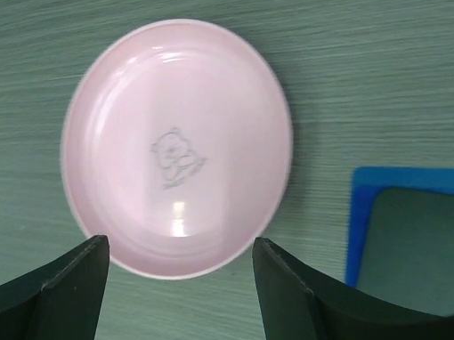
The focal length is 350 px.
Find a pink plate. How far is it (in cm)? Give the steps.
Location: (177, 148)
Edges: (176, 20), (176, 279)
Size in pixels = 279 - 20 = 259 px
Physical size ≈ 19.4 cm
Distance = focal length * physical size / size in pixels = 350 * 19.4 / 259 = 26.2 cm
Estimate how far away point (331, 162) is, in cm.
24.2
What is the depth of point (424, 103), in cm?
21.7
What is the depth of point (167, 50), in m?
0.281
